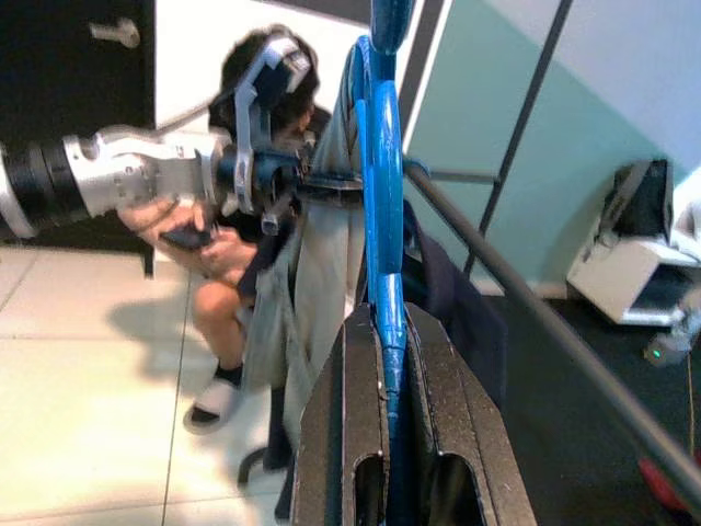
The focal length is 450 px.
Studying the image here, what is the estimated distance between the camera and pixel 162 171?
35.5 cm

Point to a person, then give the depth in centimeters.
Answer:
[236, 242], 98.4 centimeters

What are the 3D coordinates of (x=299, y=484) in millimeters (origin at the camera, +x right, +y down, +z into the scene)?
(-7, 32, 62)

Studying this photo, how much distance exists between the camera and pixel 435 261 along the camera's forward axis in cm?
51.5

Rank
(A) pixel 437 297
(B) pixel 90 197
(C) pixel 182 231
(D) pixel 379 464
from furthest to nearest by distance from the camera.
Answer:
(C) pixel 182 231 → (A) pixel 437 297 → (B) pixel 90 197 → (D) pixel 379 464

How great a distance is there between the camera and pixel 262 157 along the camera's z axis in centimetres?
34.7

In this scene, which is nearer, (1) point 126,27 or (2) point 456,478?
(2) point 456,478

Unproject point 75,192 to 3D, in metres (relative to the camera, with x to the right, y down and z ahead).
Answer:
(-0.203, -0.047, 0.327)

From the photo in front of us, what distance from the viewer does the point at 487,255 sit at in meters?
0.354

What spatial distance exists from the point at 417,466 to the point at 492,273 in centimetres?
29.7

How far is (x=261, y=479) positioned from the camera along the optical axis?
3.434ft

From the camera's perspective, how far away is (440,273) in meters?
0.509

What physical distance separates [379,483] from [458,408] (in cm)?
1.7

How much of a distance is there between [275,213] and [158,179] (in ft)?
0.319

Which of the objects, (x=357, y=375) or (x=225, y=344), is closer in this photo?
(x=357, y=375)

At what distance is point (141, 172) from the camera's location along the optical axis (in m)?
0.346

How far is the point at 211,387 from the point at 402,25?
1.244 metres

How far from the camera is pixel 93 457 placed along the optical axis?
1.012 m
